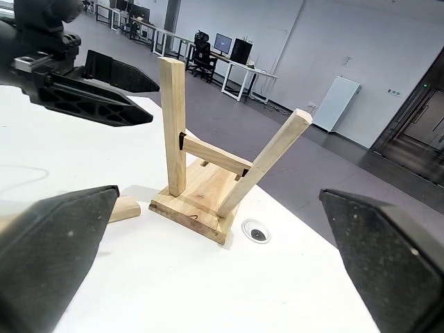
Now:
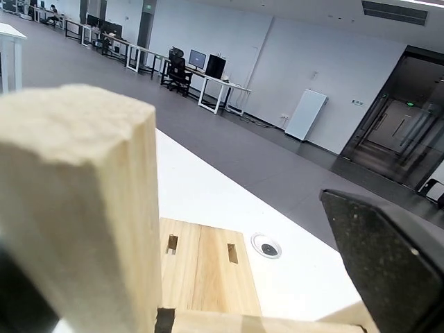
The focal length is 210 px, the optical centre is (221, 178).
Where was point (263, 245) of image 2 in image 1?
[253, 230]
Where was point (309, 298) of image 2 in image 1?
[289, 284]
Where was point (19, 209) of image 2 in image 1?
out of view
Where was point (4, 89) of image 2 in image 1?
hidden
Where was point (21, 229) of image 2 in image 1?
out of view
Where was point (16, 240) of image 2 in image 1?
out of view
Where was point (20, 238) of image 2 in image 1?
out of view
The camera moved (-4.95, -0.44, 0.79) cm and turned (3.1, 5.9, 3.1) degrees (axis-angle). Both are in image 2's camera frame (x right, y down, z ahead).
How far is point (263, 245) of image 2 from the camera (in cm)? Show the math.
Match in image 1: (253, 230)
Lens distortion: small
Without the rotation = (253, 230) rotated by (-3.1, -5.9, -3.1) degrees = (235, 240)
Parallax in x = 235 − 263 = -28 px
Pixels from centre = 235 − 221 = 14 px
Depth = (focal length × move right − pixels from centre × move ahead) / parallax = (210 × (-4.95) − 14 × 0.79) / (-28) = (-1039.5 − 11.06) / (-28) = -1050.56 / (-28) = 37.5 cm
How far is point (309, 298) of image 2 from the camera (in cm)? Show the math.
Match in image 1: (289, 284)
Lens distortion: small
Without the rotation = (289, 284) rotated by (-3.1, -5.9, -3.1) degrees = (273, 292)
Parallax in x = 273 − 309 = -36 px
Pixels from centre = 273 − 221 = 52 px
Depth = (focal length × move right − pixels from centre × move ahead) / parallax = (210 × (-4.95) − 52 × 0.79) / (-36) = (-1039.5 − 41.08) / (-36) = -1080.58 / (-36) = 30.0 cm
